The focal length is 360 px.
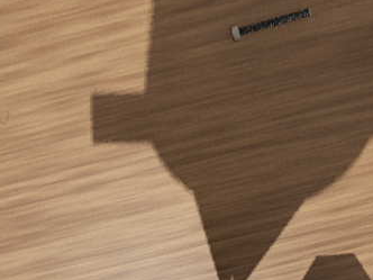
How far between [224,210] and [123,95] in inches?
2.26

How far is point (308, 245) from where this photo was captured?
0.455 ft

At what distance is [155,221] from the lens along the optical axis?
13.8 centimetres

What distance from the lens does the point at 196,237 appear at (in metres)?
0.139

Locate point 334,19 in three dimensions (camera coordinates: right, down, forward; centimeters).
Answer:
(5.1, -4.2, 11.9)

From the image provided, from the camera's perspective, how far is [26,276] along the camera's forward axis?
14.5 cm

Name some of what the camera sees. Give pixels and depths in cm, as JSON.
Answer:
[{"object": "bolt", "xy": [268, 24], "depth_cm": 11.7}]

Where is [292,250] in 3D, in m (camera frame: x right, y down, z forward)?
(0.042, 0.043, 0.139)

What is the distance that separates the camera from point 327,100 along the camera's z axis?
126mm

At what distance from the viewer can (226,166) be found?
0.132m

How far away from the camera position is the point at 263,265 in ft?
0.463

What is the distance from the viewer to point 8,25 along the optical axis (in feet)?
0.404
